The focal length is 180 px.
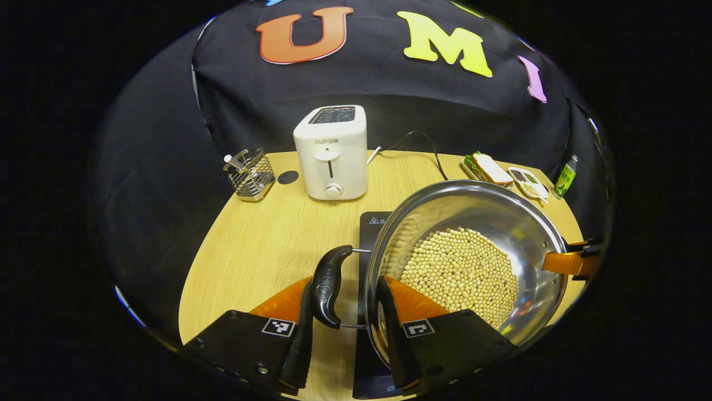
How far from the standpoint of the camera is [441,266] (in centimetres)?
17.6

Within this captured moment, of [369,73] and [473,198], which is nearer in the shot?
[473,198]

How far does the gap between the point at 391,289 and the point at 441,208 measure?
0.421ft

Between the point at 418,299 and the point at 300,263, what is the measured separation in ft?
0.644

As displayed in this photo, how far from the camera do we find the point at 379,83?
0.392 meters

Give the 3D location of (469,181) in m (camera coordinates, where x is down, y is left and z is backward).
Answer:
(-0.031, -0.140, -0.183)

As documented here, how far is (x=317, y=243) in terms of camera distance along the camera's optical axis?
0.272 m

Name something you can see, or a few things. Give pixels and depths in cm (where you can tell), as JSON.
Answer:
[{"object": "toaster", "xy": [331, 153], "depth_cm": 25.7}, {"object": "pot", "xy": [467, 267], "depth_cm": 17.1}, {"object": "wire rack", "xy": [251, 175]}]

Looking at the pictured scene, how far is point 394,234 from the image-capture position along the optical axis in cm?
15.3

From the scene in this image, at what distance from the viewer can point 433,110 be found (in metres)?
0.442

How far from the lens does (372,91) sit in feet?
1.348

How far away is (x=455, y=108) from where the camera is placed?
42.6cm

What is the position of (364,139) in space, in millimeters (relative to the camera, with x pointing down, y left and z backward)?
(-114, -14, -259)

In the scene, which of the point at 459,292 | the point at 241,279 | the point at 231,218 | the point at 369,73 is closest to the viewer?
the point at 459,292

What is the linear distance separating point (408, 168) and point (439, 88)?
1.059 ft

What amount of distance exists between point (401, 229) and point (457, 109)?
21.16 inches

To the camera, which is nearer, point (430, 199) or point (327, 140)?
point (430, 199)

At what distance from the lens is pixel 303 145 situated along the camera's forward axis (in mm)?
250
